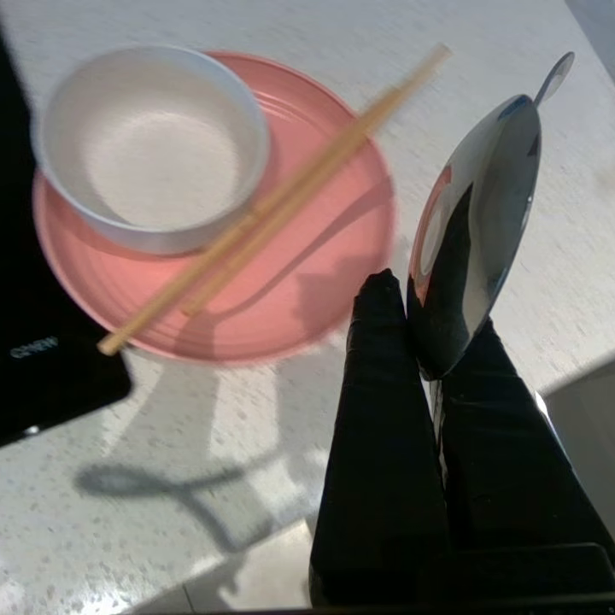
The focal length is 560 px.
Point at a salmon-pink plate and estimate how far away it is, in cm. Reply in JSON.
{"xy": [282, 306], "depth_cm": 33.9}
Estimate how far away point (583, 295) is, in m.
0.410
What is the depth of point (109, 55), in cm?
31.4
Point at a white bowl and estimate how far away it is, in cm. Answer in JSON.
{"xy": [149, 125], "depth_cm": 34.4}
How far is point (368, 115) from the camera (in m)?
0.361
